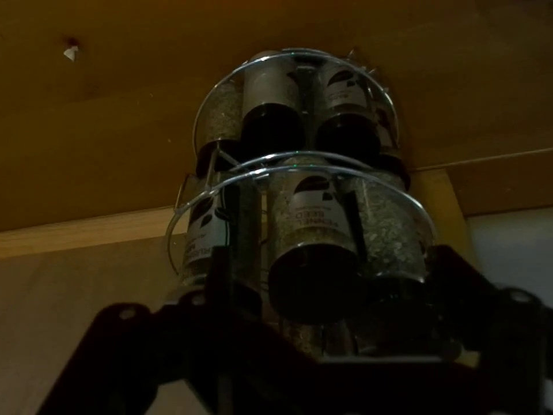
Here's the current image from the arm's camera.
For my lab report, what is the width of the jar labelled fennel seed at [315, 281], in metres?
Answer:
0.038
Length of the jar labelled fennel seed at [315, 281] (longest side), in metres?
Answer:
0.075
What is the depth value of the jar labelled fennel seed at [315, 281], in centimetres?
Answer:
18.1
